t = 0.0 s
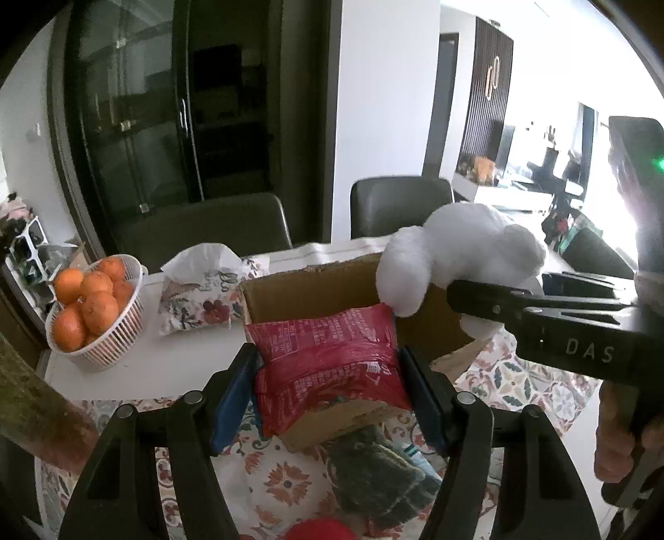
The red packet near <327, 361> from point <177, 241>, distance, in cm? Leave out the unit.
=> 52.9
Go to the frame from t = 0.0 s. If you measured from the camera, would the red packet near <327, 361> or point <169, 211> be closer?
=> red packet near <327, 361>
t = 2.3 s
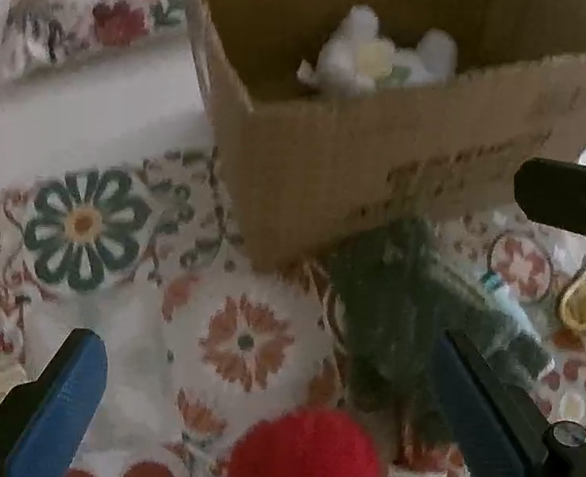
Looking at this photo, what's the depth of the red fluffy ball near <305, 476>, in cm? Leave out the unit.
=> 19.2
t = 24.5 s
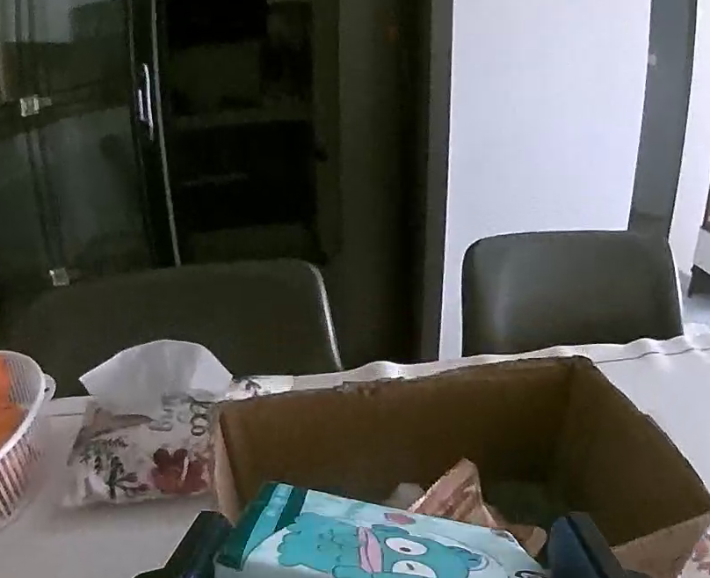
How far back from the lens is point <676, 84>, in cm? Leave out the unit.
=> 250.1
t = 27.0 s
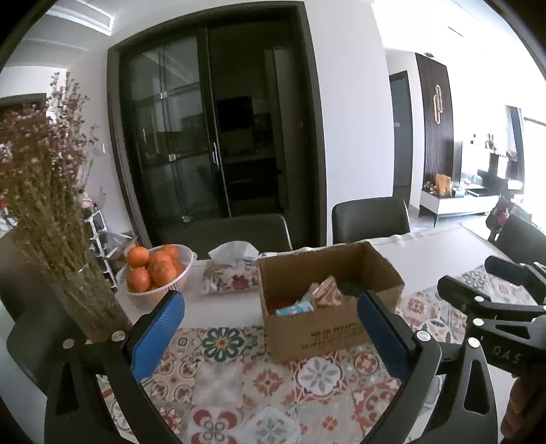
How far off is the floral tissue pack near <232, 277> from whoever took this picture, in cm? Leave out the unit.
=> 53.2
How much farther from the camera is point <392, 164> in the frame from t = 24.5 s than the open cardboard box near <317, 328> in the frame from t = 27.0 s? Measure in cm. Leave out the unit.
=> 130.5
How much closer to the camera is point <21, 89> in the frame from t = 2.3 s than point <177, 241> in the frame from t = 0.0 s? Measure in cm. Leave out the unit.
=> 11.7
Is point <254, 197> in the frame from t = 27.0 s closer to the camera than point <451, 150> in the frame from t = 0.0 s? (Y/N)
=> Y
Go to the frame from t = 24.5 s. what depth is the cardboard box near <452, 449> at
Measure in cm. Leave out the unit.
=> 33.8
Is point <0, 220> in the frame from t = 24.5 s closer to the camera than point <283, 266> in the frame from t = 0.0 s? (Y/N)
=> N
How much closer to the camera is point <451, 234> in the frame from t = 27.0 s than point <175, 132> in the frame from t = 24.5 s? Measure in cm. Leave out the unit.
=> 78.8
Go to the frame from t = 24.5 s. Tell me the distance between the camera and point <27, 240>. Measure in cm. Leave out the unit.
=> 140.2
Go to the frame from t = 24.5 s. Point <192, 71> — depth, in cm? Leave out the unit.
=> 138.3
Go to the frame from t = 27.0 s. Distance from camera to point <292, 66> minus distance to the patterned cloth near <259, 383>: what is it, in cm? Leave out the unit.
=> 95.5
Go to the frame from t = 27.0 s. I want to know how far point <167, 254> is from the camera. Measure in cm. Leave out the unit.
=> 56.1
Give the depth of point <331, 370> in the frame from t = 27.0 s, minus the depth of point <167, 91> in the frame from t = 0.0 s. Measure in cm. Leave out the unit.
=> -48.7
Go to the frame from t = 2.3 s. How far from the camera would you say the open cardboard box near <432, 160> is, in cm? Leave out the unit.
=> 22.6
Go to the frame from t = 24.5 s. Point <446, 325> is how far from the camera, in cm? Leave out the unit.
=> 159.0
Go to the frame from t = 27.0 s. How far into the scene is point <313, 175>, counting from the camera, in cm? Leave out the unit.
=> 159.3
